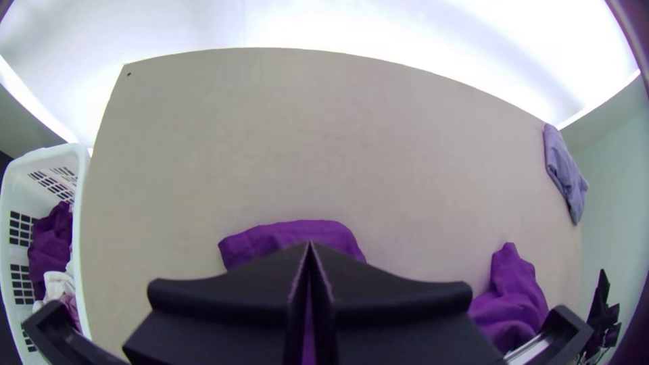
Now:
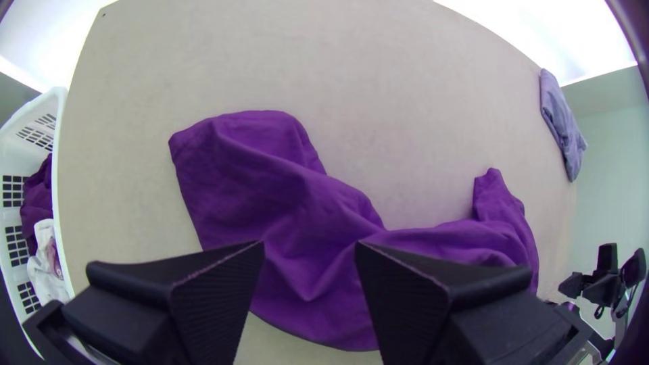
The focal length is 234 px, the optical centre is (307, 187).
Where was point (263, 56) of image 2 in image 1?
[309, 156]
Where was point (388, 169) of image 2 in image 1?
[422, 262]
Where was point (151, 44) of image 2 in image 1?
[187, 125]
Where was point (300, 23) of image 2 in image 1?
[341, 118]
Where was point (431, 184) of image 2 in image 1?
[457, 269]
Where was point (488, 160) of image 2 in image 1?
[502, 232]
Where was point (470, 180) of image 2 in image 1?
[488, 257]
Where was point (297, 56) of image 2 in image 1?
[341, 157]
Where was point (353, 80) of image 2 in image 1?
[393, 181]
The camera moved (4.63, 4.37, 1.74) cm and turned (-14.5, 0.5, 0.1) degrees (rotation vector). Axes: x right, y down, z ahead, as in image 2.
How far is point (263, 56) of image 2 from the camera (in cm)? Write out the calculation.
In image 1: (309, 156)
Lens distortion: too large to triangulate
Estimated depth ≈ 21.4 cm
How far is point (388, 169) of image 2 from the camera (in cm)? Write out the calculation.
In image 1: (422, 262)
Lens distortion: too large to triangulate
Estimated depth ≈ 23.3 cm
